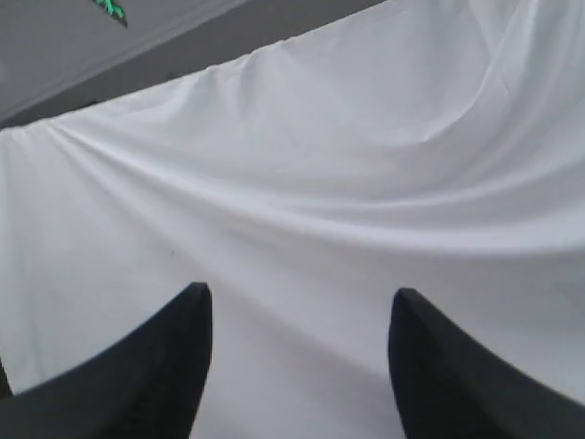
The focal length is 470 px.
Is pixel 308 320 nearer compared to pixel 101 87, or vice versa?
pixel 308 320

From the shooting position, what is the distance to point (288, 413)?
0.868 meters

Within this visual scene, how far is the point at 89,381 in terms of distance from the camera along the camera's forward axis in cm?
7.3

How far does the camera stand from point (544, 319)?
2.560 ft

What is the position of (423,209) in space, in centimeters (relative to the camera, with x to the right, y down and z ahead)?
(20.6, -1.6, 74.7)

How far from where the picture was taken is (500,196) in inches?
28.14

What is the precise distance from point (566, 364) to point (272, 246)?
0.523 m

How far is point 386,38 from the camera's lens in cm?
80.1

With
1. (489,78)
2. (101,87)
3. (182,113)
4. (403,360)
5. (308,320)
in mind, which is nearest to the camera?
(403,360)

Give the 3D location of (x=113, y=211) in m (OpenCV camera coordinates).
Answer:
(-0.358, -0.017, 0.949)

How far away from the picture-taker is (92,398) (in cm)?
6.7

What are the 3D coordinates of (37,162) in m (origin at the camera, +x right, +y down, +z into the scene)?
(-0.562, -0.126, 1.046)

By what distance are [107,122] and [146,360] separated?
1037mm

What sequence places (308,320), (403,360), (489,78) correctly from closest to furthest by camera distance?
(403,360)
(489,78)
(308,320)

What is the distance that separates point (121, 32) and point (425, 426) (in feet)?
7.772

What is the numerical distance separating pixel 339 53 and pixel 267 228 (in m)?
0.339

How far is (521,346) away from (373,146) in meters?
0.410

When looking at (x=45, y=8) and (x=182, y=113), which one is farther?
(x=45, y=8)

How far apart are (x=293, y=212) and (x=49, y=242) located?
53.9cm

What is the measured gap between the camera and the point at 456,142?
0.725 m

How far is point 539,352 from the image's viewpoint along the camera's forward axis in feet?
2.613

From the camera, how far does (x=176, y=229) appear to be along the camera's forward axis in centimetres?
89.8

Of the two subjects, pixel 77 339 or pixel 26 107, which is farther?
pixel 26 107
